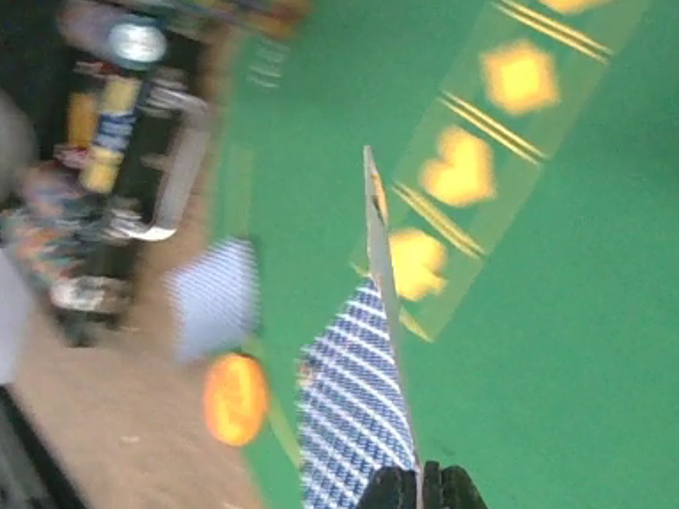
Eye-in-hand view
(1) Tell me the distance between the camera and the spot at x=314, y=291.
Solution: The camera is 0.359 m from the spot at x=314, y=291.
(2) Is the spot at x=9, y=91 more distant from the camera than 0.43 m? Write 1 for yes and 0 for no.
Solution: 1
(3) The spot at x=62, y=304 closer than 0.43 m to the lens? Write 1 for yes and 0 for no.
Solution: 0
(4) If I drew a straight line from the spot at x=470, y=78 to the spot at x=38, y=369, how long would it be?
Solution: The distance is about 0.526 m.
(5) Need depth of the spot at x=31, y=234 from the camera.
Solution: That's 0.607 m.
